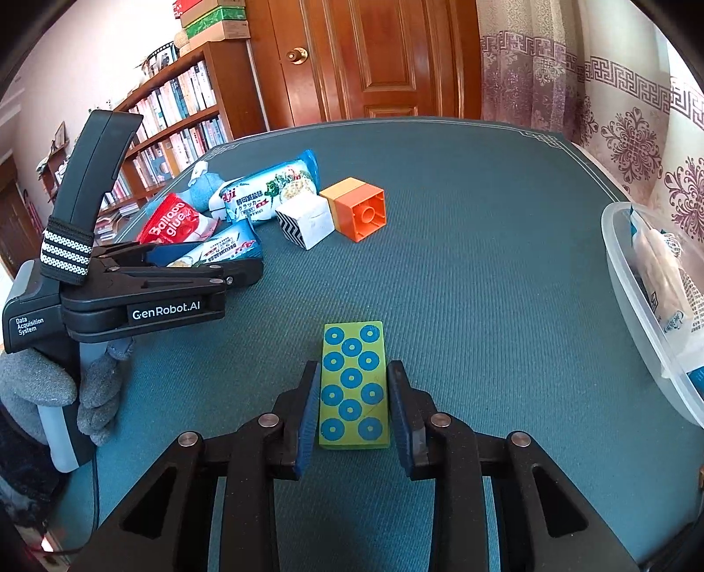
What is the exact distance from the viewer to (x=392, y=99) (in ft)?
2.468

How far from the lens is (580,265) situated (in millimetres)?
150

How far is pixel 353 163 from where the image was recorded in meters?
0.292

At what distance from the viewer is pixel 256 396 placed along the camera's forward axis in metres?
0.128

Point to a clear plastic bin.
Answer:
(651,317)

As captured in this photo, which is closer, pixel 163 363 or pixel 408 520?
pixel 408 520

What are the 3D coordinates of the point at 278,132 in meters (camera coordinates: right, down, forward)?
(-0.154, -0.340, 0.465)

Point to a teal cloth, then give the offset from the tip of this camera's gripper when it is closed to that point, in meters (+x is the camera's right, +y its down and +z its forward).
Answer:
(484, 264), offset (0.086, -0.059, 0.035)

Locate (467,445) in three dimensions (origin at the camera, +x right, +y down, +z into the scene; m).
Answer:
(0.032, 0.042, 0.064)

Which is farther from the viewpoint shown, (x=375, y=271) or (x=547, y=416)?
(x=375, y=271)

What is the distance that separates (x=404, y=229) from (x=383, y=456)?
156 mm

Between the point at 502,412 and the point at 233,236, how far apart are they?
0.684 ft

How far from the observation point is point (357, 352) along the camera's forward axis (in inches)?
4.78

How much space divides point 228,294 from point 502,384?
0.183 m

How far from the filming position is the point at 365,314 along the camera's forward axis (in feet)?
0.504

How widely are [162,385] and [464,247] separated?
8.89 inches

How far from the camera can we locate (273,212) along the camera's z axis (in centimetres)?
22.0

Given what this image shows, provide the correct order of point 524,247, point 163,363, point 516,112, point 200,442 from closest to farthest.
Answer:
point 200,442 < point 163,363 < point 524,247 < point 516,112

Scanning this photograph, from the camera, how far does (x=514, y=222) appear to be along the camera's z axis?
0.618ft
